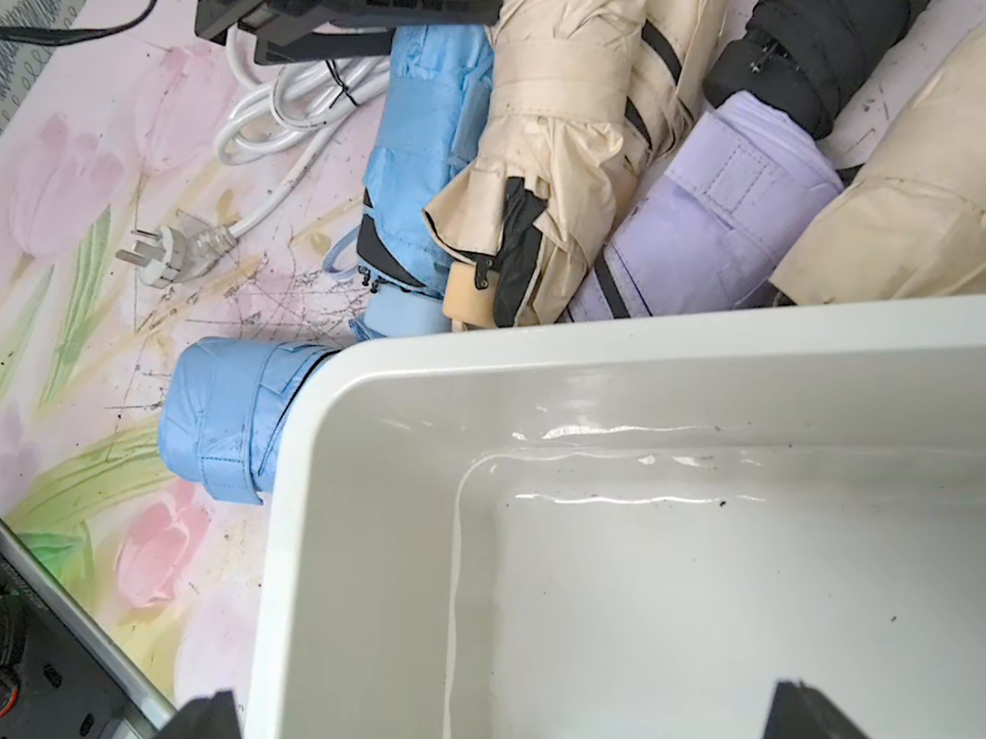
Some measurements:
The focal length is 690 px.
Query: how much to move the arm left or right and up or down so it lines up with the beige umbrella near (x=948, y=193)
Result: right 16.1 centimeters, up 2.2 centimeters
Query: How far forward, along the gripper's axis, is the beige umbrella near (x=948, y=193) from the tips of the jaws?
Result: 18.0 centimeters
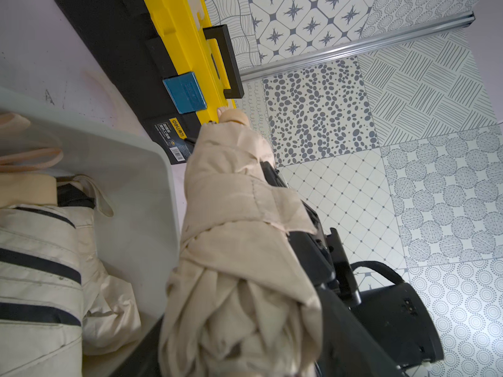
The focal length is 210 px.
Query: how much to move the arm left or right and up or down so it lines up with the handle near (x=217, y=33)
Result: left 6.9 centimeters, up 14.1 centimeters
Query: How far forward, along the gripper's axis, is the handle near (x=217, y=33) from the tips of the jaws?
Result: 39.0 centimeters
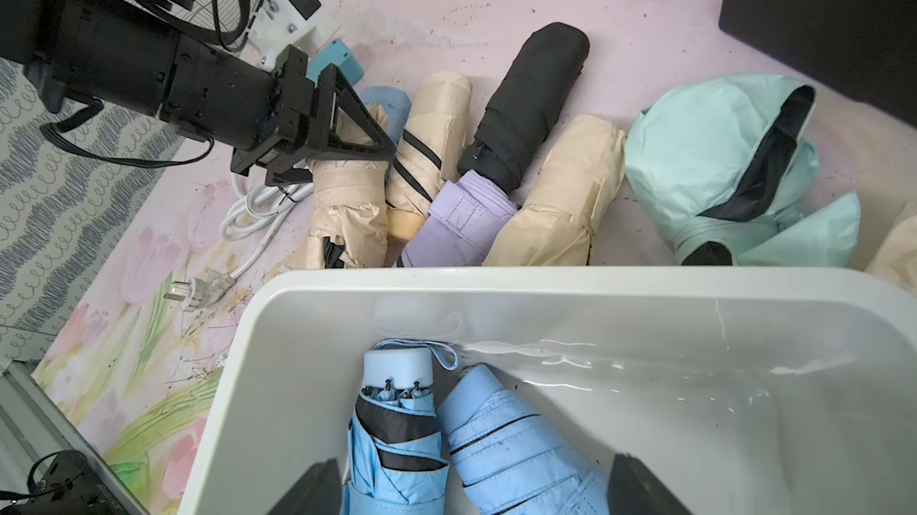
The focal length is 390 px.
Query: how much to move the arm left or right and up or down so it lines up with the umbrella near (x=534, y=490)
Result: right 3.7 centimeters, down 12.6 centimeters
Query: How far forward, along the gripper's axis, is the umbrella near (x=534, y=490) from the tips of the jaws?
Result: 8.5 centimeters
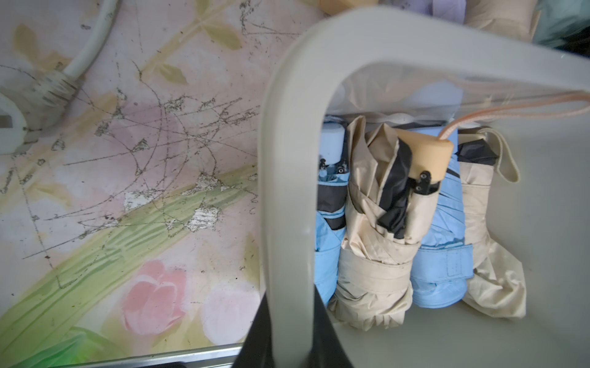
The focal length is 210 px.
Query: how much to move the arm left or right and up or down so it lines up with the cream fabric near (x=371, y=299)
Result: right 6.6 centimeters, down 7.0 centimeters
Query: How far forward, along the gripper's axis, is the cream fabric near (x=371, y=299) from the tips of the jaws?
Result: 4.6 centimeters
